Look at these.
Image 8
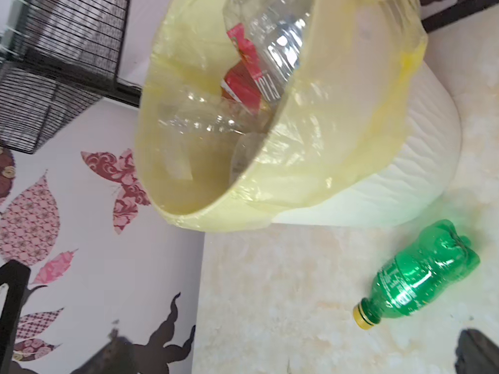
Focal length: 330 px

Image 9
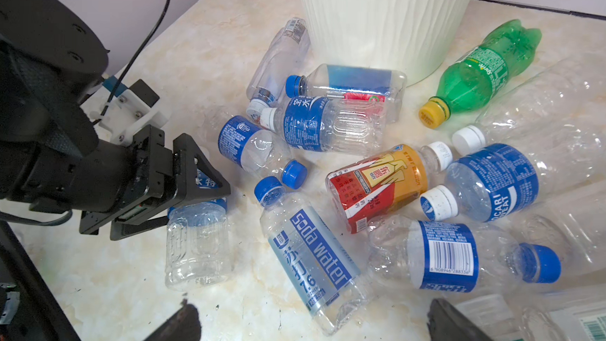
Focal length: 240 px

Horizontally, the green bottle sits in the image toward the right.
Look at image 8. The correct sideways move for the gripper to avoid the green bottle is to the left.
